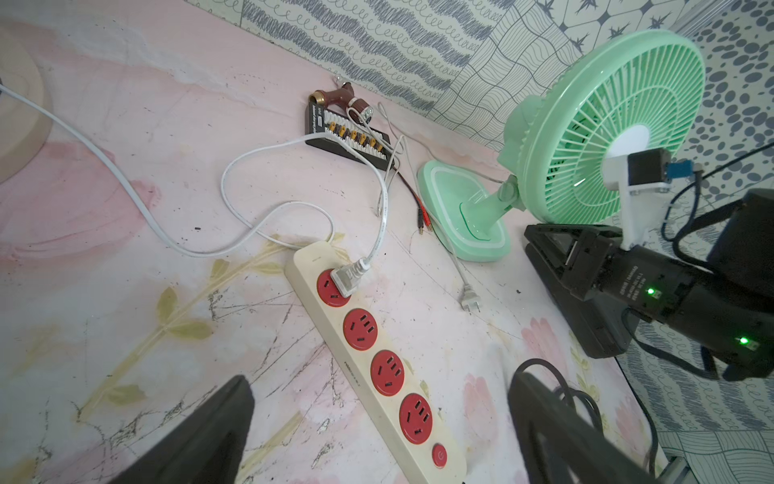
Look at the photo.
Input: lateral delta fingertips to the green desk fan
Give it in inches.
Output: right: 9.4
Input: Vertical offset of the green desk fan w.r.t. gripper axis, gripper frame. Give it in inches.
Output: up: 2.9
Input: The green desk fan — depth? Give it in inches. Leave out the unit.
Output: 10.7
